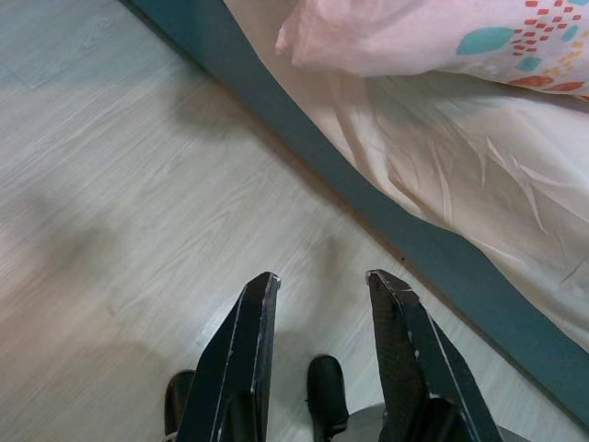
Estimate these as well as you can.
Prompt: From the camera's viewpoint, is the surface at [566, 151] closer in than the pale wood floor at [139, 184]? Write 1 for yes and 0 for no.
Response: 1

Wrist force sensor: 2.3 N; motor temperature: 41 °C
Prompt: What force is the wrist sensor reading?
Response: The wrist force sensor reads 2.3 N.

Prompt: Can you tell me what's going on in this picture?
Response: A dark two-jawed gripper is held over a pale wood-look floor beside a blue-grey edge with cream fabric and a pink patterned fabric item, and dark shoes show at the bottom.

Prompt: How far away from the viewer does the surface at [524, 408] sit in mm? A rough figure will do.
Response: 824 millimeters

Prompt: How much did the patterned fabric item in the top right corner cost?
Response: The photo can't tell me what it cost.

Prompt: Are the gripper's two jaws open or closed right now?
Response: The two jaws are open, with a gap between them.

